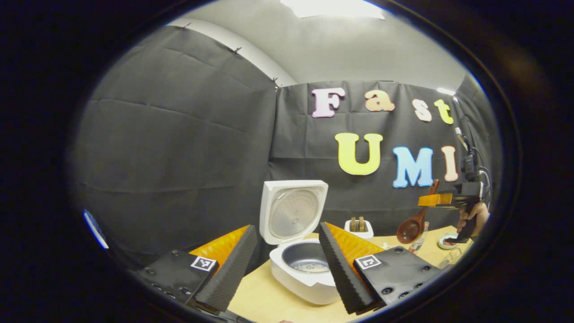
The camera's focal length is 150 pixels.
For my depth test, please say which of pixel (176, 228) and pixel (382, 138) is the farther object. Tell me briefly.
It would be pixel (382, 138).
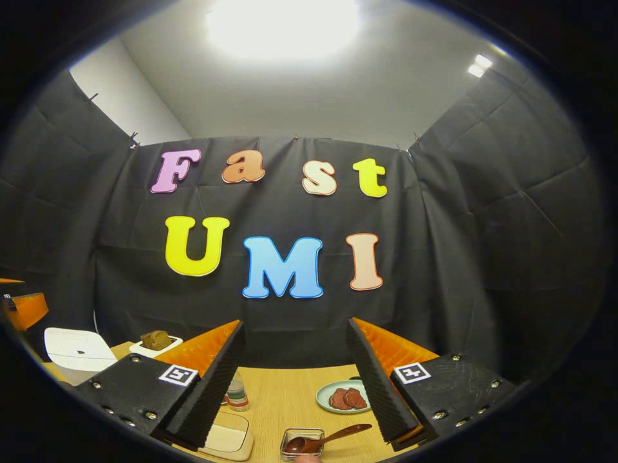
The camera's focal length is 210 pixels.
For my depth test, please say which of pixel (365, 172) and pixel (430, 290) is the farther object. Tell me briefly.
It would be pixel (365, 172).
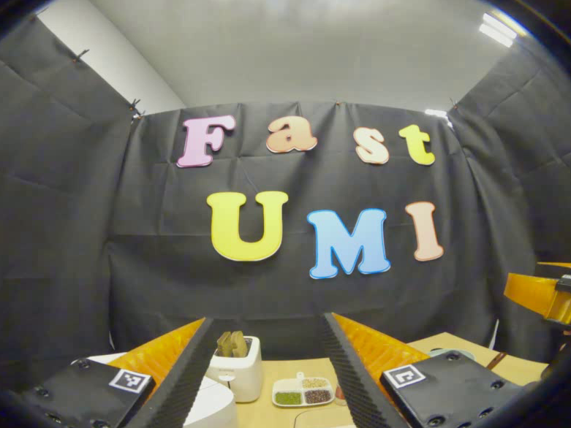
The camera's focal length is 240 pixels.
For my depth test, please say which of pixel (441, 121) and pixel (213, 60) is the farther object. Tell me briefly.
It would be pixel (213, 60).
